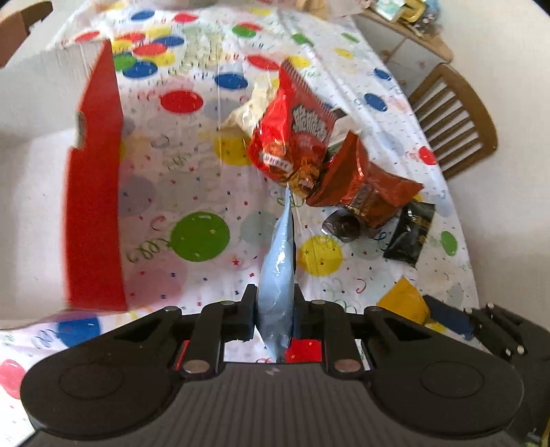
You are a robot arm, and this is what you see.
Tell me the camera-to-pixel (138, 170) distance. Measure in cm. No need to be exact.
Roughly 22 cm.
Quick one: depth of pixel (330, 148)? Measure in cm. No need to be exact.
Roughly 28 cm.
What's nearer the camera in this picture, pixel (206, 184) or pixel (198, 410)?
Pixel (198, 410).
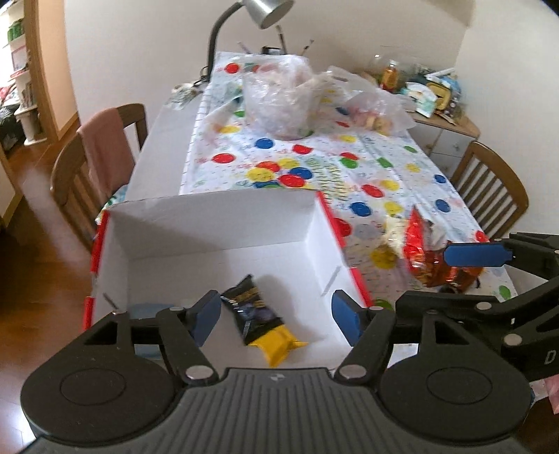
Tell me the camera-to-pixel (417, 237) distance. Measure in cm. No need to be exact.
Roughly 35 cm.
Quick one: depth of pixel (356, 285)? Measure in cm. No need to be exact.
Roughly 26 cm.
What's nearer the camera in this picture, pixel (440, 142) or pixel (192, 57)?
Pixel (192, 57).
